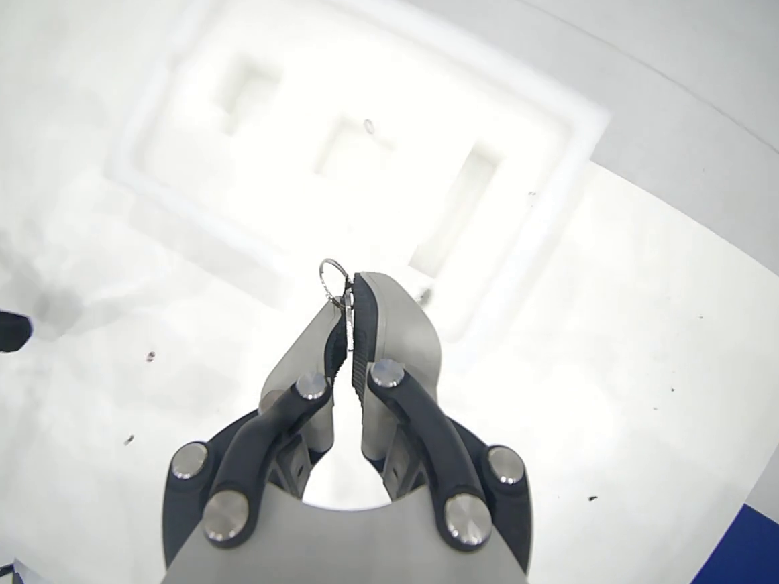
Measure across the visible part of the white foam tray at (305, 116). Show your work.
Physical size ~ 30.2 cm
Opposite edges: (160, 58), (541, 252)
Apparent size = sqrt((541 - 160)**2 + (252 - 58)**2) = 428 px
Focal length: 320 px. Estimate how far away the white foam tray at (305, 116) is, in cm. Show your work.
Distance = focal length * physical size / apparent size = 320 * 30.2 / 428 = 22.6 cm
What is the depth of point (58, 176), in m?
0.272
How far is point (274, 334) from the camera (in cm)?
26.6
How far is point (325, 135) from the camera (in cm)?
22.3
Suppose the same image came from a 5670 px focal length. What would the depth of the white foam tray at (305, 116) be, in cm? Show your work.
Distance = focal length * physical size / apparent size = 5670 * 30.2 / 428 = 400.1 cm
